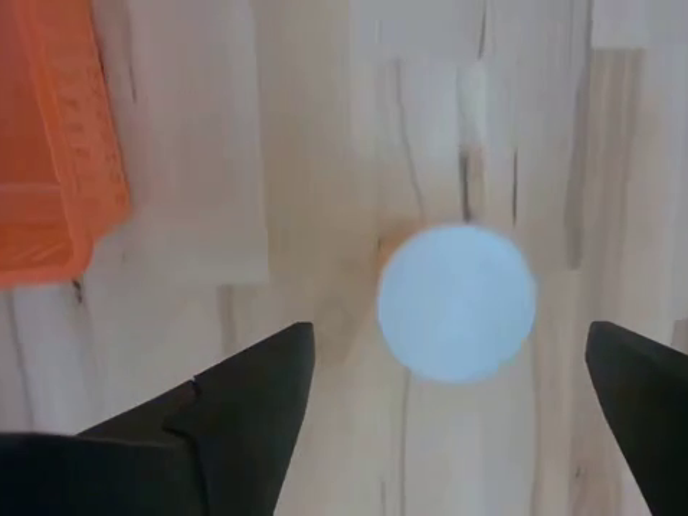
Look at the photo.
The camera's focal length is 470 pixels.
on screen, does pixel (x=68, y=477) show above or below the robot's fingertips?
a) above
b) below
b
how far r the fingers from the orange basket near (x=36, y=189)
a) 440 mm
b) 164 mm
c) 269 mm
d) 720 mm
b
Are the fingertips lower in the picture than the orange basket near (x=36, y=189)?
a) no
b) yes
b
